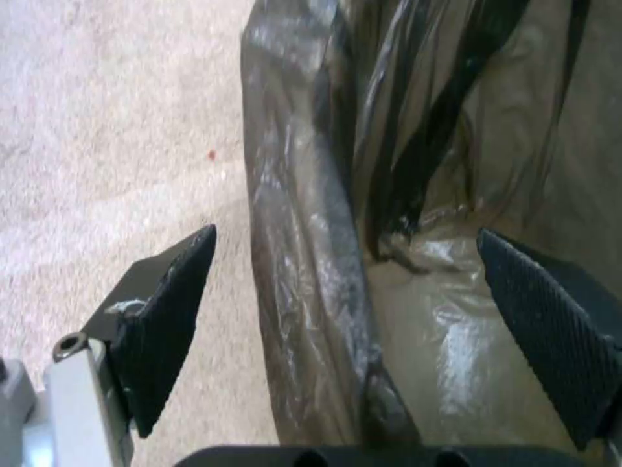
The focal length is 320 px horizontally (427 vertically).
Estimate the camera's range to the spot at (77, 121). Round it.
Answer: 38 cm
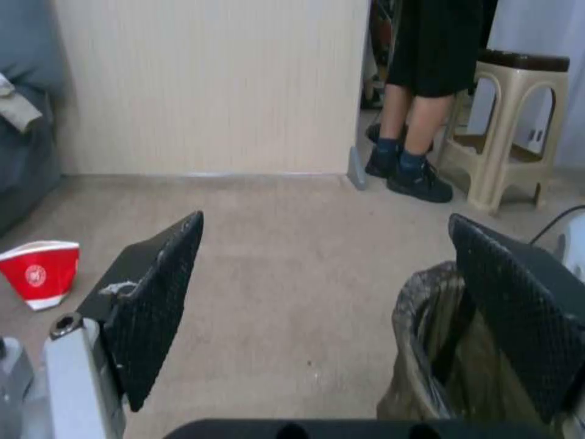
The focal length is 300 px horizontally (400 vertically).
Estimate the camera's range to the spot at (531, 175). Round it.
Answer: 120 cm
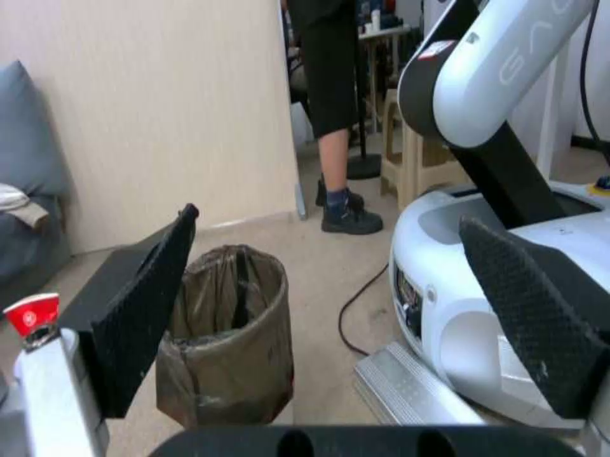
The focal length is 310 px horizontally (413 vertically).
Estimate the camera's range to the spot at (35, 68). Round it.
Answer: 136 cm
